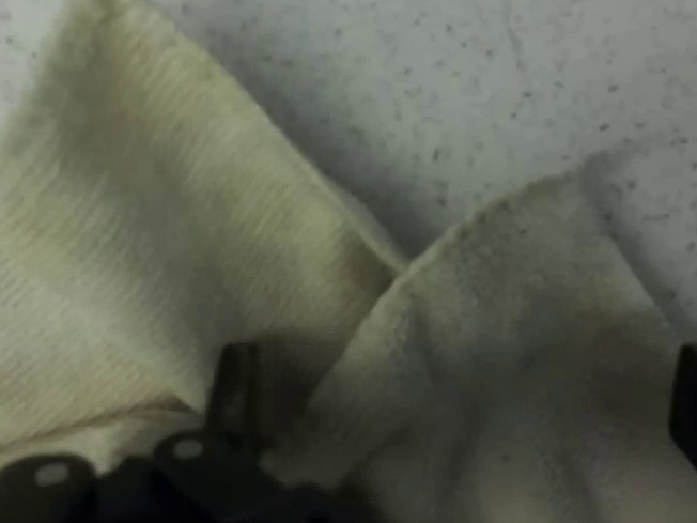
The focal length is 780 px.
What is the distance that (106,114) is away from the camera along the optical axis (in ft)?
0.46

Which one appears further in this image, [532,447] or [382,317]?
[532,447]

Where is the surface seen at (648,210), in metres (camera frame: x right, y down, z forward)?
(0.063, -0.011, 0.170)

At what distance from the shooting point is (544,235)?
15.9 cm

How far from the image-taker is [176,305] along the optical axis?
0.15 meters

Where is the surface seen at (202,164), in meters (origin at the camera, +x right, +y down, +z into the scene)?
(-0.028, -0.018, 0.146)

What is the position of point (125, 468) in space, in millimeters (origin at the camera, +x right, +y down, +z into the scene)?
(-34, 32, 117)

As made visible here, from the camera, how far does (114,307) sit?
14.4 cm

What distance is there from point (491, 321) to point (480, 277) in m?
0.01

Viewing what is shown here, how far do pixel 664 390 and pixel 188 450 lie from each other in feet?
0.35

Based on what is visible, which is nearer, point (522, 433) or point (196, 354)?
point (196, 354)

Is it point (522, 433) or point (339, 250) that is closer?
point (339, 250)

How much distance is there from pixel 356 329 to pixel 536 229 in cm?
4.1

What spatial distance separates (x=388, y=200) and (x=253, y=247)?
0.103 feet

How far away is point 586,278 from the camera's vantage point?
16.3cm

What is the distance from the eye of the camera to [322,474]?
16.3 centimetres

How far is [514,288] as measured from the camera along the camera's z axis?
6.29 inches

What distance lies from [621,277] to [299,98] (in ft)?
0.25

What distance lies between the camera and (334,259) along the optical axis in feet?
0.50

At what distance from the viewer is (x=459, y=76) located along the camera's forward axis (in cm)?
15.9

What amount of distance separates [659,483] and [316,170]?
0.10 m
